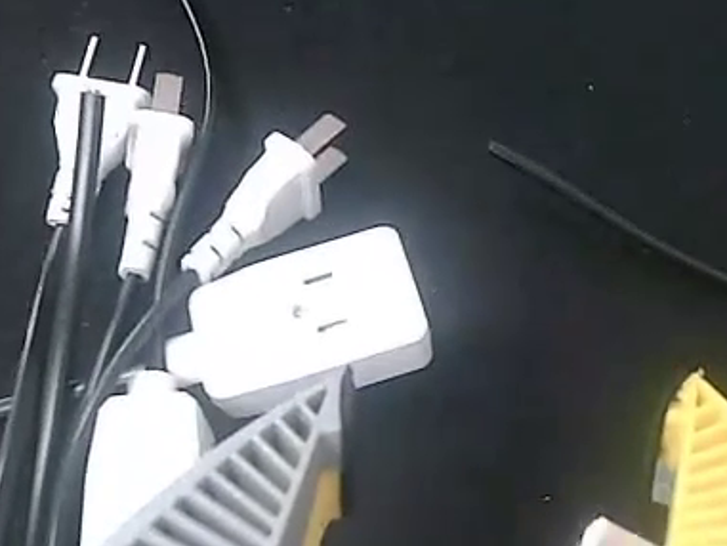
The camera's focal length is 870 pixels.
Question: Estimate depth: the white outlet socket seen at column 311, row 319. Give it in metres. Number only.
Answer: 0.189

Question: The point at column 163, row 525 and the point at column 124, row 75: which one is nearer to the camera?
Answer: point at column 163, row 525

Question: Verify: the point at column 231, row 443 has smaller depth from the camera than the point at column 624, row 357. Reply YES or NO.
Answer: YES

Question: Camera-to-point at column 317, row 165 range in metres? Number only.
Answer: 0.224

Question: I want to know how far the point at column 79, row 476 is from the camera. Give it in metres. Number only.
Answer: 0.181

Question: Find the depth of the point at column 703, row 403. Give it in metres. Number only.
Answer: 0.109

